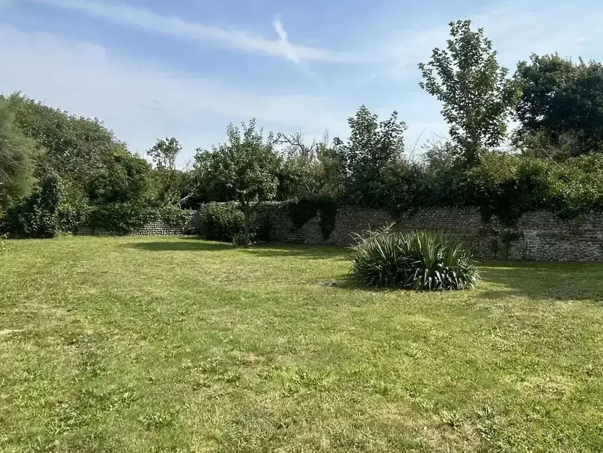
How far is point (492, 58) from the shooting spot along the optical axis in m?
17.8

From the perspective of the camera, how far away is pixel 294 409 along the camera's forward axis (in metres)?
3.64

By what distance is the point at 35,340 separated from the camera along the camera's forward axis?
567 cm

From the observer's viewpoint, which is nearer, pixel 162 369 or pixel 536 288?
pixel 162 369

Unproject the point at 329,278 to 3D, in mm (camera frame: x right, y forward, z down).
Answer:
(635, 9894, 1054)

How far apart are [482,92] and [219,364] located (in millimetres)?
16549

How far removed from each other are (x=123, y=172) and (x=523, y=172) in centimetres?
1883

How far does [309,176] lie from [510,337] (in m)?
17.2

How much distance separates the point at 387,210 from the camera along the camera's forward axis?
19.4 m

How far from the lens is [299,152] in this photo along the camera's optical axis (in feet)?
91.1

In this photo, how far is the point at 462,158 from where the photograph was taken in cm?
1800

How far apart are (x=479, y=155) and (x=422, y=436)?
16.3m

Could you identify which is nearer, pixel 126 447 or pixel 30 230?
pixel 126 447

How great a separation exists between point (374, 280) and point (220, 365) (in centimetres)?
474

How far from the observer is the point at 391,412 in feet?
11.5

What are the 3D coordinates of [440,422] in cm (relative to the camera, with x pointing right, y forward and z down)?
(100, 334, 137)

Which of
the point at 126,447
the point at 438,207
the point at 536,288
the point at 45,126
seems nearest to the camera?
the point at 126,447

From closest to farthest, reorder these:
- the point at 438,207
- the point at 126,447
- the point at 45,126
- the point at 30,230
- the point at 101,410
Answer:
the point at 126,447, the point at 101,410, the point at 438,207, the point at 30,230, the point at 45,126

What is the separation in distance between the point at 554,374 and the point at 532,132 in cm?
2388

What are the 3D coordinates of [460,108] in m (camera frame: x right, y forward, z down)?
(6.36, 18.27, -4.70)

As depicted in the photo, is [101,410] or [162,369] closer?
[101,410]

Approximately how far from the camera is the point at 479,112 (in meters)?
17.7

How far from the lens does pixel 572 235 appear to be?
14117 millimetres
